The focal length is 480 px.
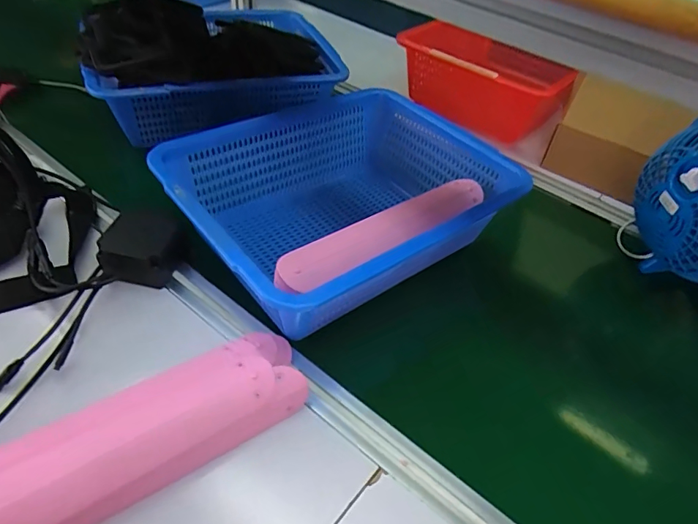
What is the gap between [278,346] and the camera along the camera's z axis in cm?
49.0

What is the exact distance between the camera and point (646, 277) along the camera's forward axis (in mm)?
697

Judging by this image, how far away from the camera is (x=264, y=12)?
842 millimetres

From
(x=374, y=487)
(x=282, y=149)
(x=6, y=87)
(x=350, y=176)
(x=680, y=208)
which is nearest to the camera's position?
(x=374, y=487)

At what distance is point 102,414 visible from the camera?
41.4 centimetres

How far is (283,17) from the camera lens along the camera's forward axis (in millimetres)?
858

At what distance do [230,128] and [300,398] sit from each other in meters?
0.336

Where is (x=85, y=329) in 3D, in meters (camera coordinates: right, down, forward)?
(-0.276, 0.071, 0.507)

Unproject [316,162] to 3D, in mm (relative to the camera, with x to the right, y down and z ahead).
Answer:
(-48, -145, 708)

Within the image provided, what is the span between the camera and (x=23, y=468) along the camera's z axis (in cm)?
36.5

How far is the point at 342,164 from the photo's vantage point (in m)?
0.731

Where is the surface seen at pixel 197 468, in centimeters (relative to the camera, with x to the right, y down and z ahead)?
(-12.9, 17.6, 41.5)

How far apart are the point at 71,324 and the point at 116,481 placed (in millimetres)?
189

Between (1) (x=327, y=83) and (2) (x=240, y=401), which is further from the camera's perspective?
(1) (x=327, y=83)

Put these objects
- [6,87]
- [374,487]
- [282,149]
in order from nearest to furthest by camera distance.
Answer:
[374,487], [282,149], [6,87]

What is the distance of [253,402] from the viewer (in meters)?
0.427

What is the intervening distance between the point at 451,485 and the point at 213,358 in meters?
0.250

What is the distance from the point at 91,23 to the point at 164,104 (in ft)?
0.479

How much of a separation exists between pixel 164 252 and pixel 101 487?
0.826ft

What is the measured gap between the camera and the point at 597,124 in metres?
0.729

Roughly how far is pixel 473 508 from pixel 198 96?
608 millimetres

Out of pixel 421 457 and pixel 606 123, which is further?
pixel 606 123

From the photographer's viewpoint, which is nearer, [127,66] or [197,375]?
[197,375]
